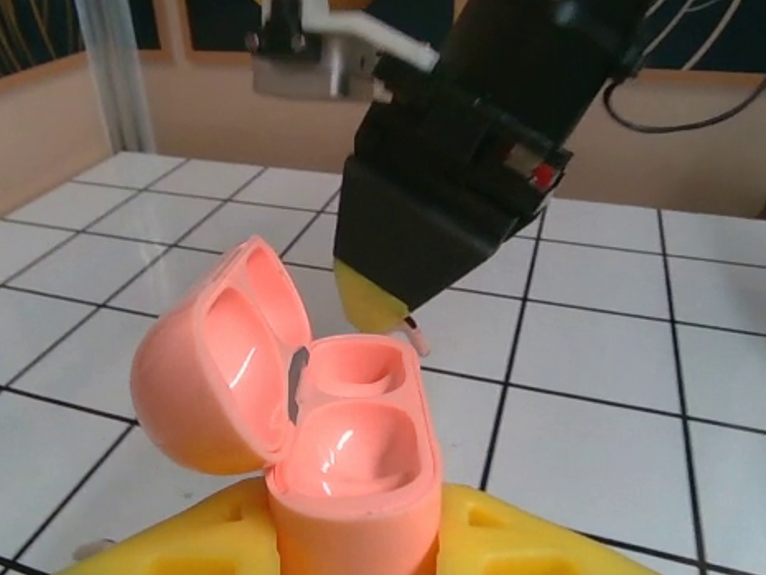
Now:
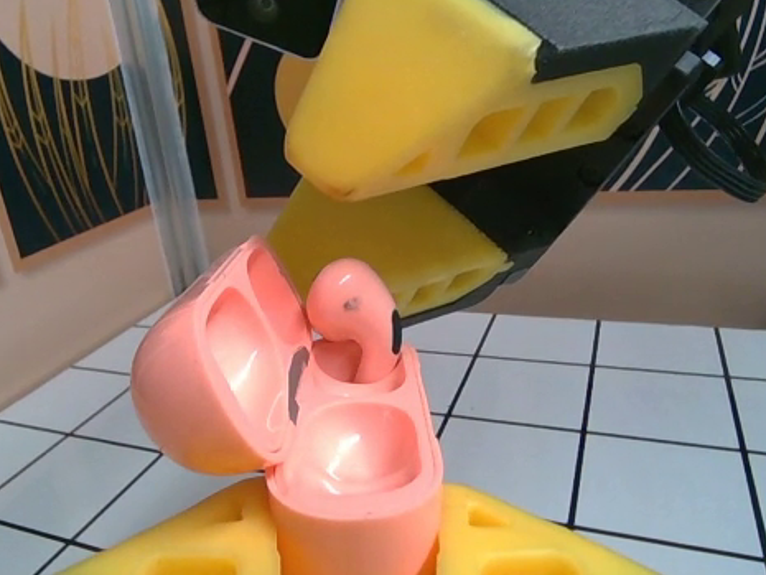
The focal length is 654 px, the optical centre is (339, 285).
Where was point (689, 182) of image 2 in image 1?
[652, 59]
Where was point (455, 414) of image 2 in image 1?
hidden
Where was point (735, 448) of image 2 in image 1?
[665, 319]
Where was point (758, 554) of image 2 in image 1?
[675, 413]
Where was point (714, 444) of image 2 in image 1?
[646, 314]
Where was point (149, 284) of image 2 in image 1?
[85, 138]
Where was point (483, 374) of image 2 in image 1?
hidden
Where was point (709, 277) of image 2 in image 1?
[658, 160]
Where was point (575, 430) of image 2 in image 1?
[516, 299]
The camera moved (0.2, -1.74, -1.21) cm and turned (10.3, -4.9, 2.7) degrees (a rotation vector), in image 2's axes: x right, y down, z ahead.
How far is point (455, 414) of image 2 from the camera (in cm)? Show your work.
Match in image 1: hidden, so can't triangulate
Depth by eye ≈ 50.9 cm
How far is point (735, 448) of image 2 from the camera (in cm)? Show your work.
Match in image 1: (665, 319)
Lens distortion: small
Without the rotation = (665, 319) rotated by (-10.3, 4.9, -2.7) degrees = (752, 426)
Parallax in y = 426 − 448 = -22 px
Pixels from centre = 426 − 285 = 141 px
Depth = (focal length × move down − pixels from centre × move ahead) / parallax = (654 × (-1.74) − 141 × (-1.21)) / (-22) = (-1137.96 − (-170.61)) / (-22) = -967.35 / (-22) = 44.0 cm
